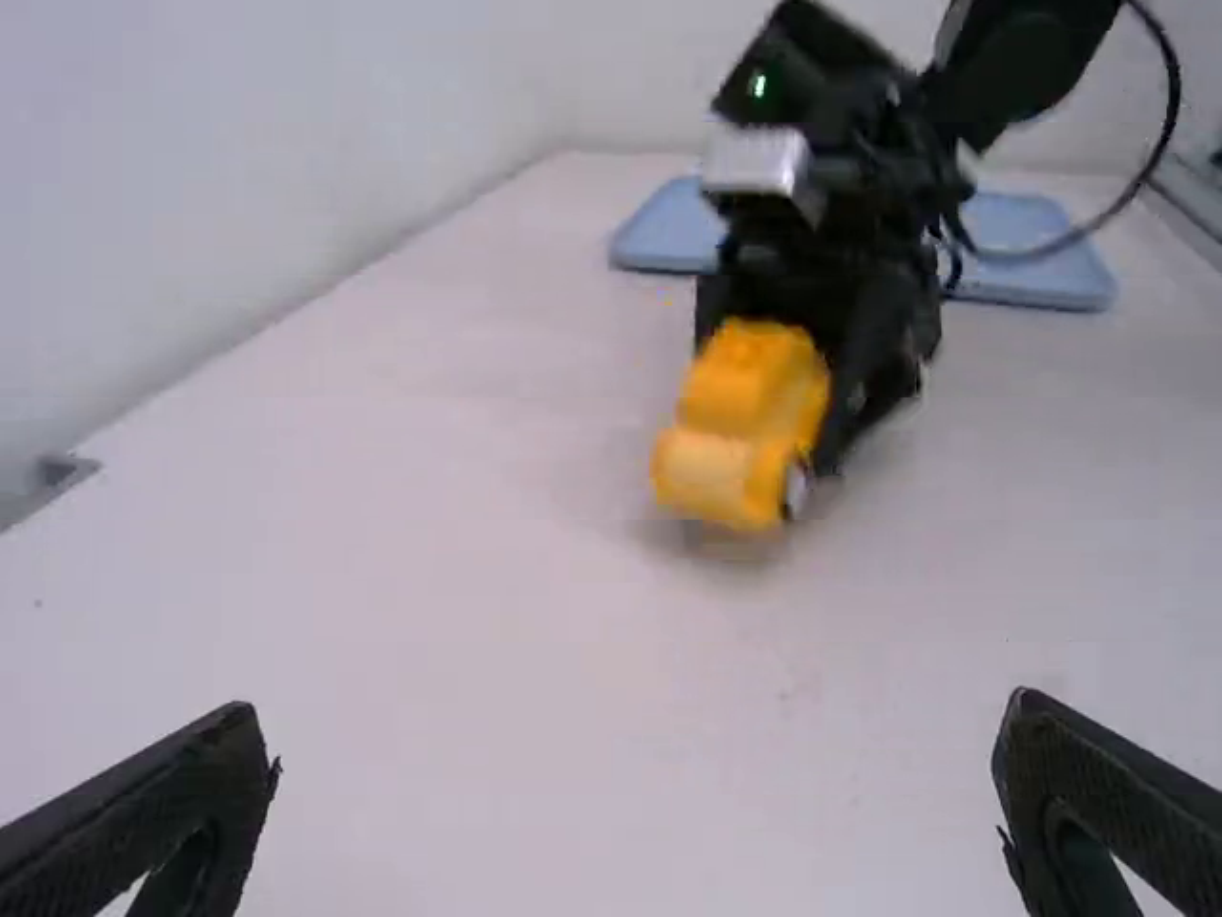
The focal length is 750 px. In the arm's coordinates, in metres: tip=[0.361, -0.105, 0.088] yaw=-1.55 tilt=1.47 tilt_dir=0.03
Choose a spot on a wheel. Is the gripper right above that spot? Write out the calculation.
Wheel: at (797, 491)
Spot straight below the gripper: below the picture
Error right in the picture ≈ 0.059 m
Error up in the picture ≈ 0.176 m
Picture right, in the arm's axes = (cos(yaw), sin(yaw)) = (cos(-1.55), sin(-1.55)) = (0.021, -1.000)
Picture up, in the arm's axes = (-sin(yaw), cos(yaw)) = (1.000, 0.021)
Move = error right × picture right + error up × picture up = 0.059 × (0.021, -1.000) + 0.176 × (1.000, 0.021) = (0.177, -0.055) m
New position = tip + move = (0.361, -0.105) + (0.177, -0.055) = (0.538, -0.160) m
Distance to move = √(0.177² + (-0.055)²) = 0.185 m
Lined up (within 0.02 m)? 0.185 ≥ 0.02, so no
